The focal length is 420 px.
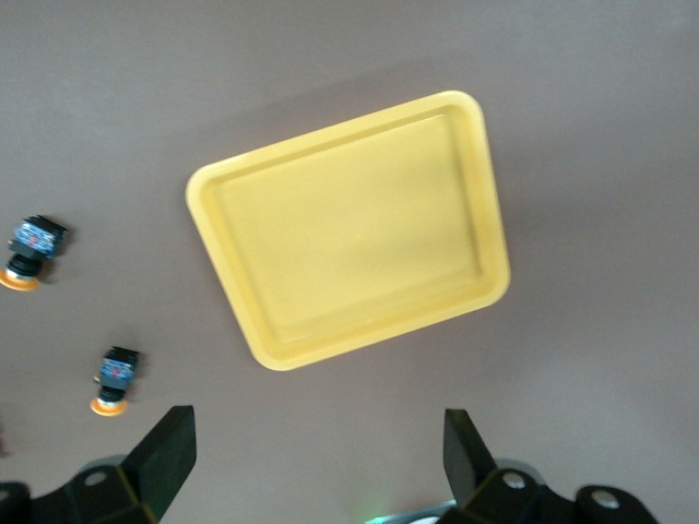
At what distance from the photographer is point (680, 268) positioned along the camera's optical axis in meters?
0.590

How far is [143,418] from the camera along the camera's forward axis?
1.863 feet

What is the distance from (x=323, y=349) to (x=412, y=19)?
0.396 meters

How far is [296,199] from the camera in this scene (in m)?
0.498

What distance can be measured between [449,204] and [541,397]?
1.116ft

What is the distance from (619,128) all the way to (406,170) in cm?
27.1

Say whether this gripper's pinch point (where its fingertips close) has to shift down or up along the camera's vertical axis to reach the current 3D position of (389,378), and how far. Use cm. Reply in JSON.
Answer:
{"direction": "down", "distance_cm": 10.1}

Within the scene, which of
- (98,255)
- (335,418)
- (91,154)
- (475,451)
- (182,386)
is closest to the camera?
(475,451)

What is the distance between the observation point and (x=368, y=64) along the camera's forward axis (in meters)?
0.461

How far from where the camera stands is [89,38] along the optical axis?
423 millimetres

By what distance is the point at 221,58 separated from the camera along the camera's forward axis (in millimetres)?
442

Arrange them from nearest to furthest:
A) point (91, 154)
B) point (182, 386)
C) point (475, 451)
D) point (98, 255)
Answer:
point (475, 451)
point (91, 154)
point (98, 255)
point (182, 386)

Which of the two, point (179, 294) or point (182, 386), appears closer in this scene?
point (179, 294)

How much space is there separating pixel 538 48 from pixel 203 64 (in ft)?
1.220

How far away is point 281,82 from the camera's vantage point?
45.6cm

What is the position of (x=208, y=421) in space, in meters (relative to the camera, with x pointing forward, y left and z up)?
(0.581, 0.199, -0.219)

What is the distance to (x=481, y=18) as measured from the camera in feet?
1.506

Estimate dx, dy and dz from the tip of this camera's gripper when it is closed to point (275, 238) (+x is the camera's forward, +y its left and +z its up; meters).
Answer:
(0.346, 0.081, 0.090)

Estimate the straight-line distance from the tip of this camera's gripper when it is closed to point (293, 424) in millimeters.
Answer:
471

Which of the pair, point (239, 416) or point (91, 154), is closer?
point (91, 154)

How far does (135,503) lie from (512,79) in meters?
0.525

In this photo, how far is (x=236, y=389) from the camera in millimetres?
570

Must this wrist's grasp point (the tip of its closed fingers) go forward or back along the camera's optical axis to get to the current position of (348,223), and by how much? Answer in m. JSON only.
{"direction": "forward", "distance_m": 0.351}

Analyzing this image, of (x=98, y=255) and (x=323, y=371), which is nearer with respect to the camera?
(x=98, y=255)

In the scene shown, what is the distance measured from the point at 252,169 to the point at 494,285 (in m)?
0.326

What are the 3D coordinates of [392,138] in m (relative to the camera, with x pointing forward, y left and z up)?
(0.489, -0.047, 0.145)

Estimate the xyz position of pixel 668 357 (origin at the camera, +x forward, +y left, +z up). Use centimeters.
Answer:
(63.8, -48.3, -14.3)
